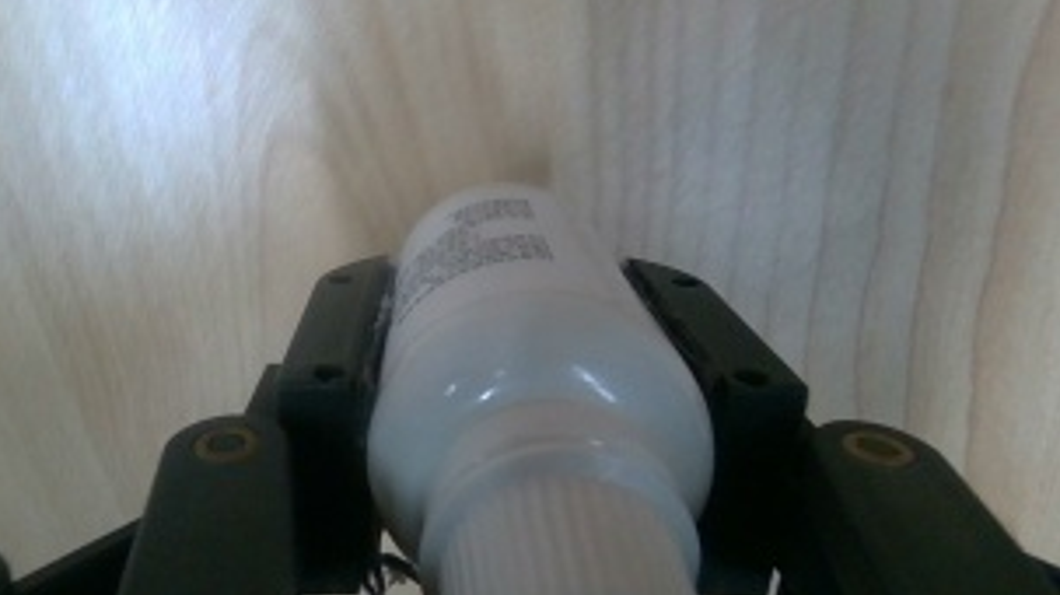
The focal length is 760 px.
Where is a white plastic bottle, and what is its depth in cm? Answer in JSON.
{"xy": [540, 442], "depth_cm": 6.3}
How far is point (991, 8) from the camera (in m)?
0.111
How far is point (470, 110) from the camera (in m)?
0.113
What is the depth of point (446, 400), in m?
0.069
